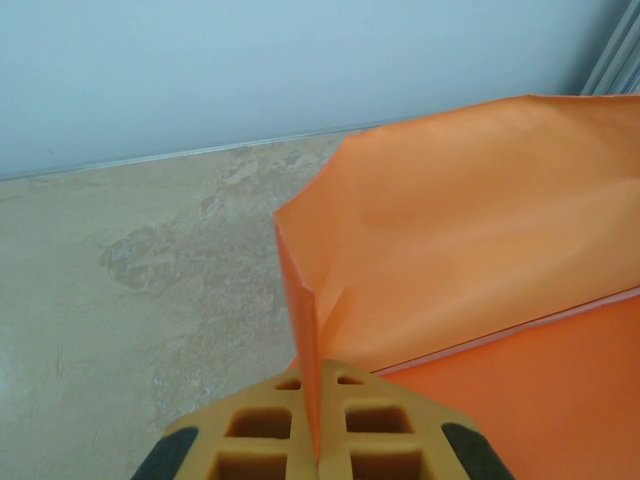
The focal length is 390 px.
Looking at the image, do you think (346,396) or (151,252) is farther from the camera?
(151,252)

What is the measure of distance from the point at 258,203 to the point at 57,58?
26.9 cm

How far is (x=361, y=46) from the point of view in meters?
0.508

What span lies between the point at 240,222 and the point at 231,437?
0.331 metres

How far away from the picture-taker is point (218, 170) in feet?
1.453

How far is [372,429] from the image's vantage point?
0.074 m

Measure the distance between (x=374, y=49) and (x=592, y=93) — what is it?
1.269ft

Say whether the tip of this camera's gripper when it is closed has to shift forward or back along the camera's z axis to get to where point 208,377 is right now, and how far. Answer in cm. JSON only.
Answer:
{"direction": "forward", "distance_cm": 18.0}

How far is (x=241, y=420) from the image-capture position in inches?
2.78

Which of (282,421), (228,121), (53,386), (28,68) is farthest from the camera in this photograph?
(228,121)

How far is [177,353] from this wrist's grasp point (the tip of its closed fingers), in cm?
22.4

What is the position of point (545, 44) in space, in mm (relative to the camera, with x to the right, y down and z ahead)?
(357, -300, 600)

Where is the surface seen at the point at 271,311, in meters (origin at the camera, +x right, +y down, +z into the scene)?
(-0.036, 0.060, 0.314)

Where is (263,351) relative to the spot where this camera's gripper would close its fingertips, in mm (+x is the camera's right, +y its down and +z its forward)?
(-40, 51, 196)

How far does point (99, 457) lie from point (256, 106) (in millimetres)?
426

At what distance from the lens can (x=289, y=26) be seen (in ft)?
1.517

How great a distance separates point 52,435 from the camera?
0.244 m

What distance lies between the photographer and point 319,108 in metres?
0.554

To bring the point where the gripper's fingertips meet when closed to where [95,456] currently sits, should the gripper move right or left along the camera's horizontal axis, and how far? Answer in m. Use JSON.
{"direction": "left", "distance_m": 0.136}

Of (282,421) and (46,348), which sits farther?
(46,348)

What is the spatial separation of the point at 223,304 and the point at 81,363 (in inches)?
4.24

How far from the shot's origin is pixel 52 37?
1.310 ft

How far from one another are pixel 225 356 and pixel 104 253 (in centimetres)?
15.9

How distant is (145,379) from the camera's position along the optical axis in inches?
10.68

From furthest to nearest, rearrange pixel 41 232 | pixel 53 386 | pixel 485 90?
pixel 485 90, pixel 41 232, pixel 53 386

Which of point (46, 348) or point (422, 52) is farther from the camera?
point (422, 52)

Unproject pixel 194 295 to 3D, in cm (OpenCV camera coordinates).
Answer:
(-10.1, 4.8, 32.3)
